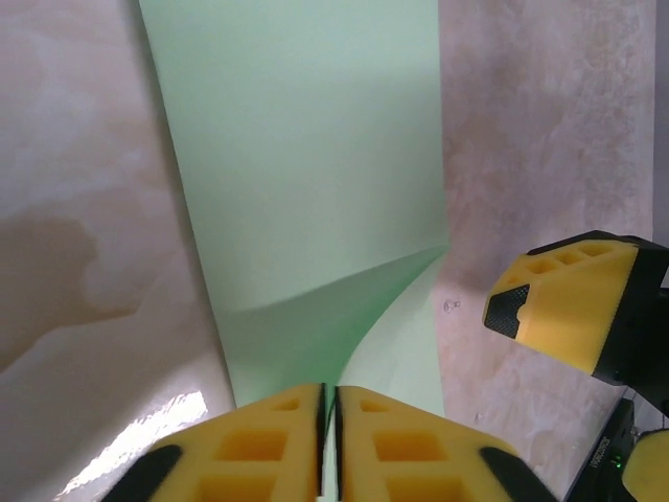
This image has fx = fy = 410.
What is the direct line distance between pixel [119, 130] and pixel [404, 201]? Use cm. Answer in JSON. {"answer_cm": 10.3}
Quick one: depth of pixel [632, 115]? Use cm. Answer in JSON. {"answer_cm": 38.7}
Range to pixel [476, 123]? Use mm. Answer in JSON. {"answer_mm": 194}
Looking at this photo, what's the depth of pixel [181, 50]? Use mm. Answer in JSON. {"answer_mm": 99}
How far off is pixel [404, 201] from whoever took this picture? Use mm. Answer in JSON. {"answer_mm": 160}
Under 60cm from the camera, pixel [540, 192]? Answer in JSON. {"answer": true}
